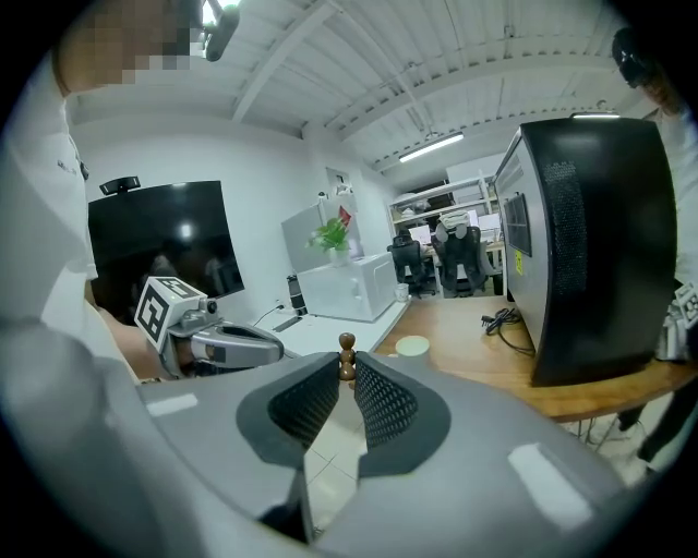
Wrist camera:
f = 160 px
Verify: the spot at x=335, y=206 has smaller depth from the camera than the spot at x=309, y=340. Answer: No
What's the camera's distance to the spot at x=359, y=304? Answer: Roughly 68 centimeters
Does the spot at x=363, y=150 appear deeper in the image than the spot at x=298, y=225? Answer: Yes
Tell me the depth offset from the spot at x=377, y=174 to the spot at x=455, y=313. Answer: Roughly -270 centimeters
